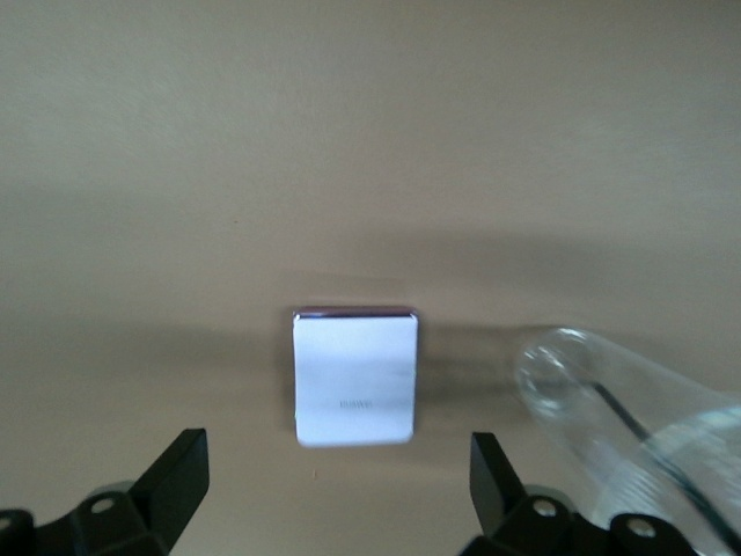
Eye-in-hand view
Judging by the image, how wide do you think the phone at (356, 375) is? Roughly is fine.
Approximately 0.07m
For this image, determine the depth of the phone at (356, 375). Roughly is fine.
Approximately 0.28m
